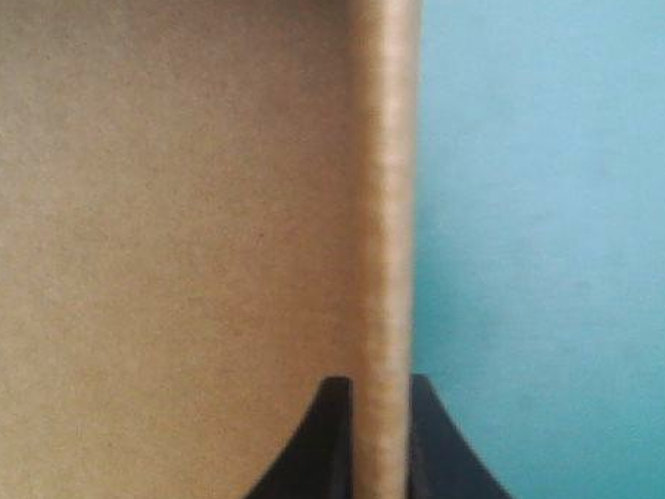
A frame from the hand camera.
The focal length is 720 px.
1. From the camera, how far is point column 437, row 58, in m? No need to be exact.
0.24m
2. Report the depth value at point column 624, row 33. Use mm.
237mm
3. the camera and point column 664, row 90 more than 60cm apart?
No
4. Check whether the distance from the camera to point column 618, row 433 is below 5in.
No
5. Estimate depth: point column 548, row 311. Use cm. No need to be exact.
25cm
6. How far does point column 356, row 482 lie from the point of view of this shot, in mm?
81mm
